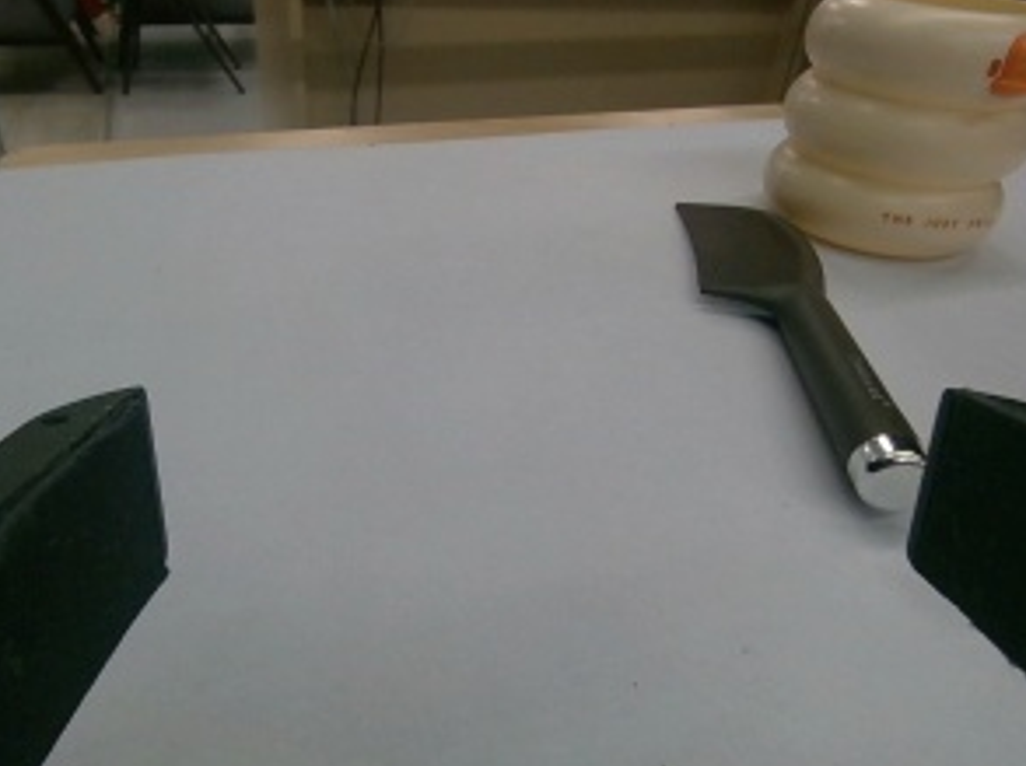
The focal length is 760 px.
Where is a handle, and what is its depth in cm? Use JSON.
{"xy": [870, 431], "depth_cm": 20.2}
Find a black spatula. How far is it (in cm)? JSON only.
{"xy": [758, 253], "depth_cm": 31.7}
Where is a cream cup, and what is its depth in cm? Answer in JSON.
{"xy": [947, 47], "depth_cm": 28.6}
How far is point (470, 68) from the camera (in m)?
1.575
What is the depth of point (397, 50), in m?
1.507
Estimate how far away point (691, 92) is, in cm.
174.0
